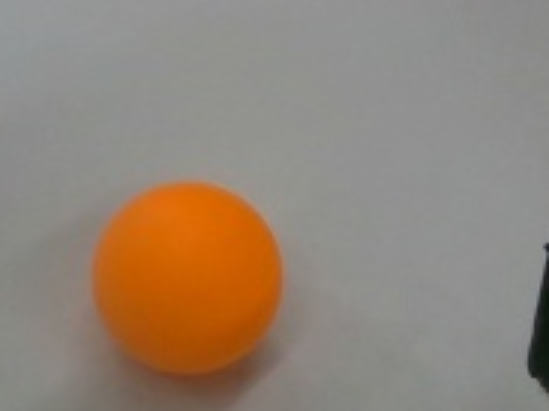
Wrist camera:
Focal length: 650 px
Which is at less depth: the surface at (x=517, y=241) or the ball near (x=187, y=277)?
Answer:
ball near (x=187, y=277)
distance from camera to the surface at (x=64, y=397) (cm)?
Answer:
13.3
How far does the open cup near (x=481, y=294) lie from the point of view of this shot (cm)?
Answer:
not found
